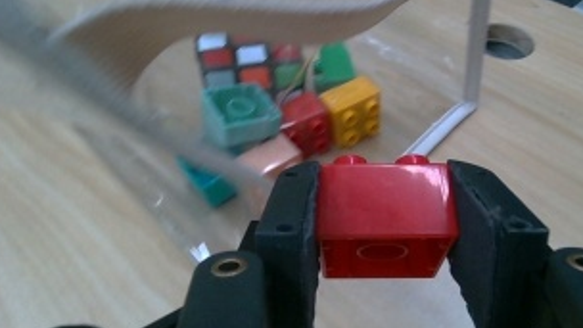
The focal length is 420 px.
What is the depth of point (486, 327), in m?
0.08
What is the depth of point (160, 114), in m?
0.28
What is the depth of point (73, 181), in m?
0.25
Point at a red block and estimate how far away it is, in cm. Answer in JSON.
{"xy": [386, 229], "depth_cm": 9.0}
